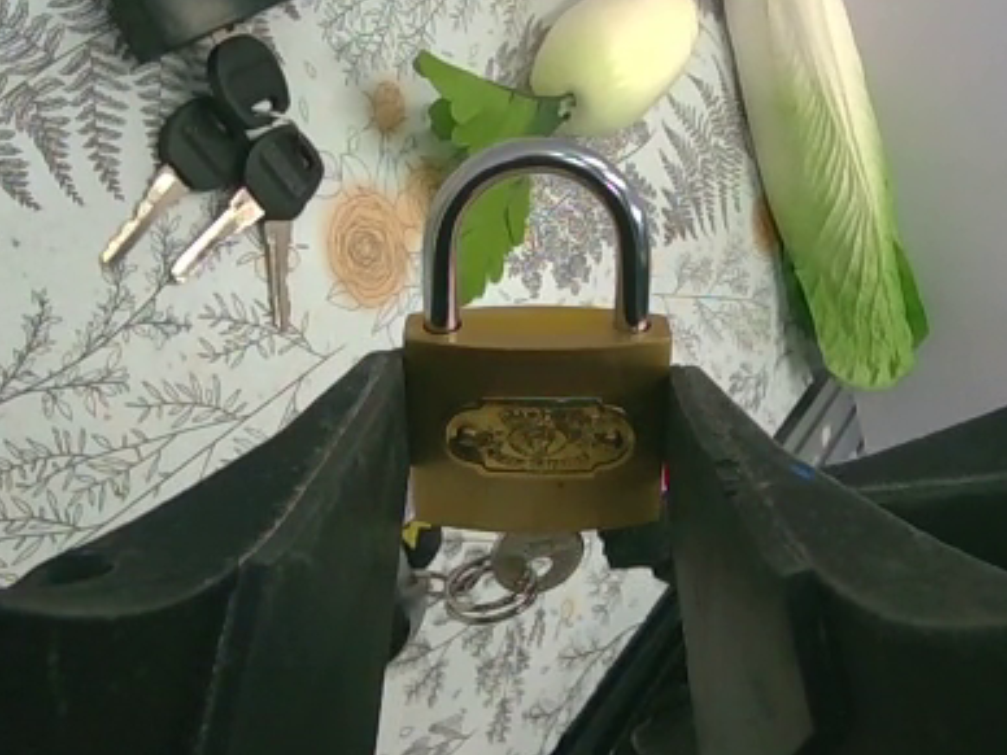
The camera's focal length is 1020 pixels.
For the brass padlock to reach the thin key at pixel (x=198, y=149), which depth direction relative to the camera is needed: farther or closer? Farther.
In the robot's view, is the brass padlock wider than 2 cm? Yep.
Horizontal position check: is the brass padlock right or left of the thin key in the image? Right.
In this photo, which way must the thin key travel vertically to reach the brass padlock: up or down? Down.
